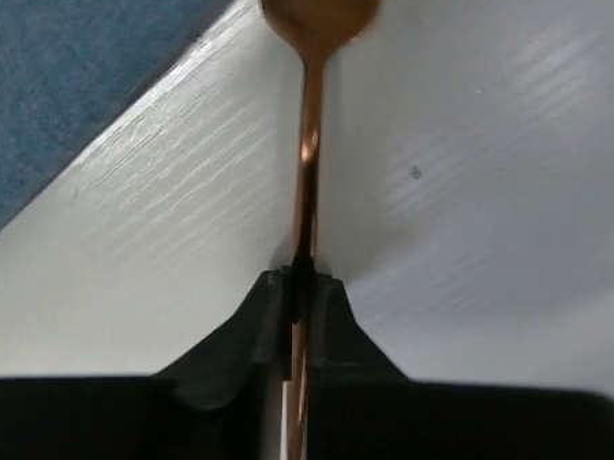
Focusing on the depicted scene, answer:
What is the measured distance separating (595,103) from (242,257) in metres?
0.099

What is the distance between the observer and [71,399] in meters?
0.034

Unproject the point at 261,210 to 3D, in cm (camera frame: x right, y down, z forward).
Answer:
(-1.2, -0.5, 14.3)

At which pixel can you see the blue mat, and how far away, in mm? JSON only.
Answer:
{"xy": [48, 60], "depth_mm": 117}

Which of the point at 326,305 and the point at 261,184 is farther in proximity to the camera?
the point at 261,184

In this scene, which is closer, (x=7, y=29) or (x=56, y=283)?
(x=7, y=29)

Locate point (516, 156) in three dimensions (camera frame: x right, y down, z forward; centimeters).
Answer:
(5.3, -1.9, 13.4)

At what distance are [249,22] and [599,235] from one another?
10.8 centimetres

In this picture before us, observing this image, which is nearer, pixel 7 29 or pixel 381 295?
pixel 7 29

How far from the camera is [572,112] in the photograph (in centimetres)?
12.8

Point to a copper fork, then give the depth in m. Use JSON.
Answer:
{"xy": [311, 101], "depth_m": 0.126}

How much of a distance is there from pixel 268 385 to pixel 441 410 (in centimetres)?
5.6

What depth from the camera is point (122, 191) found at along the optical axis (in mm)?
141

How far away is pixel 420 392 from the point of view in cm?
3.4

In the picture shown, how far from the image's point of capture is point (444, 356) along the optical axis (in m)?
0.167

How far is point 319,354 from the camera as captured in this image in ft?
0.298

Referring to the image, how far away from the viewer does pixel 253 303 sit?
0.119 metres

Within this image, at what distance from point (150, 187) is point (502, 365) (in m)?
0.119

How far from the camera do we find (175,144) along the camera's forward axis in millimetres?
135
